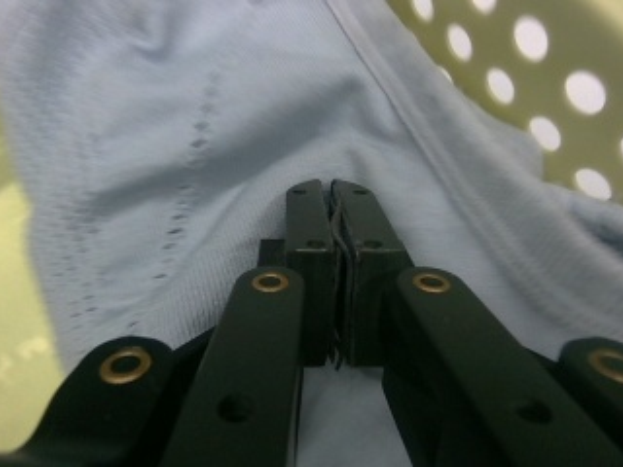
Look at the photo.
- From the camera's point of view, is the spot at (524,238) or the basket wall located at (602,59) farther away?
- the spot at (524,238)
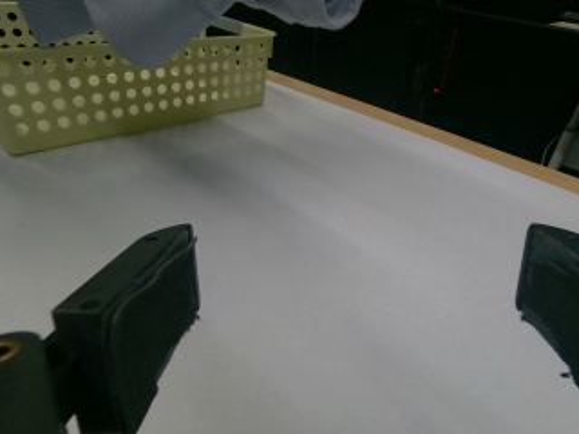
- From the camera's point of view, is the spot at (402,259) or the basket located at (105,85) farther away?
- the basket located at (105,85)
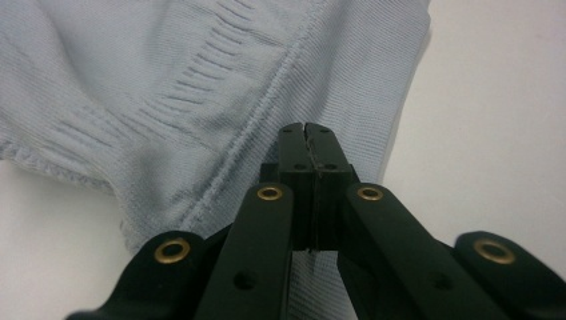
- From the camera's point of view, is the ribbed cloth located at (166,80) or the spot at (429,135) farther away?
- the ribbed cloth located at (166,80)
